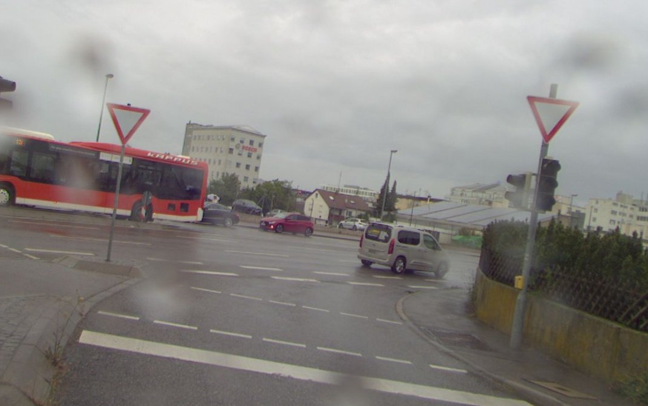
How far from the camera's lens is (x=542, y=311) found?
1048 centimetres

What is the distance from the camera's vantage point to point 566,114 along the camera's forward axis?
1014 centimetres

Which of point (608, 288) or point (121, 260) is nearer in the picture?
point (608, 288)

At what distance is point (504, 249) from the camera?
12.6 m

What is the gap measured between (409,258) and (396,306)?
9797mm

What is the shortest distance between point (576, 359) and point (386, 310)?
14.7ft

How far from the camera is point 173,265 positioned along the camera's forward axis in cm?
1380

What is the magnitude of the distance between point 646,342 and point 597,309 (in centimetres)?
125

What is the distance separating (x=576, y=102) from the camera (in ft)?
33.3

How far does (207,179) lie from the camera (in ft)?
93.1

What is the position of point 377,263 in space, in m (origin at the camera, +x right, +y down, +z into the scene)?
(1.95, 2.17, 22.80)

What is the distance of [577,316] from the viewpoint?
30.6ft

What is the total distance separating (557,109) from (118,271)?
8009 mm

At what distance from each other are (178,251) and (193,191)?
10.6 meters

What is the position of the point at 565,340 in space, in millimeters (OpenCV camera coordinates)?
(3696, 2041, 9615)

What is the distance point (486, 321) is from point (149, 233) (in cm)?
1325

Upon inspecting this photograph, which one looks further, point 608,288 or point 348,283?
point 348,283

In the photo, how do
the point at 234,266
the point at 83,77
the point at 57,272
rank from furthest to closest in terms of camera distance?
the point at 234,266
the point at 83,77
the point at 57,272

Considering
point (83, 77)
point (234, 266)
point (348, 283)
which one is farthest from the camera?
point (348, 283)

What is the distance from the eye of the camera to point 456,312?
47.0 feet

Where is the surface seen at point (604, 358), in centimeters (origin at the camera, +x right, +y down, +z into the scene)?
(378, 203, 852)

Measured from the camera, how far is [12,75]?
4.09 m

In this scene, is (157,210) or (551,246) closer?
(551,246)
